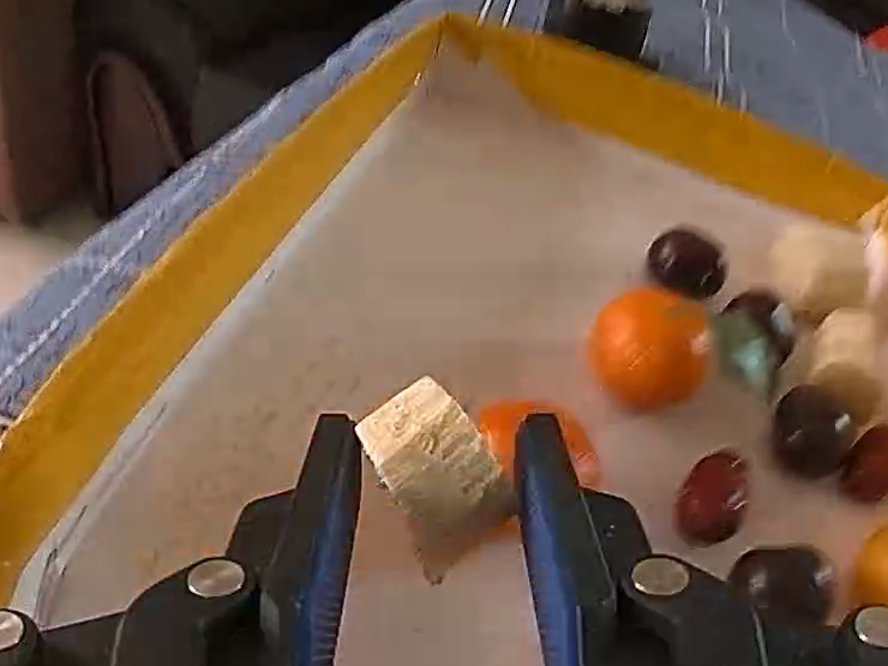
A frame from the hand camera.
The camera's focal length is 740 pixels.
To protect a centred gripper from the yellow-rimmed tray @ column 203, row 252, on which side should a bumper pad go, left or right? Left
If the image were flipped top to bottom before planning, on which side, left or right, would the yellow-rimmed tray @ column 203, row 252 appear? Left
